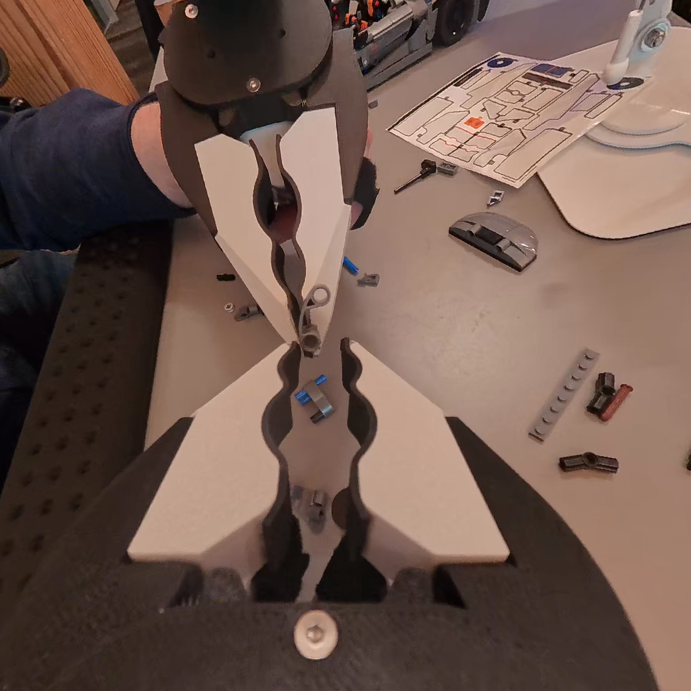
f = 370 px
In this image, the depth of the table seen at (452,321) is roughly 0.260 meters.
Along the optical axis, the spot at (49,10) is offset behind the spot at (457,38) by 0.146 meters.
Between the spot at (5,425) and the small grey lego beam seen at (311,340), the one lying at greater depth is the spot at (5,425).
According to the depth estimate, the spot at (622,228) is 0.272 meters from the camera.
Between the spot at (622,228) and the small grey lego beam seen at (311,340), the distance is 0.240 meters.
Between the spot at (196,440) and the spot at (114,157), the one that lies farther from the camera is the spot at (114,157).
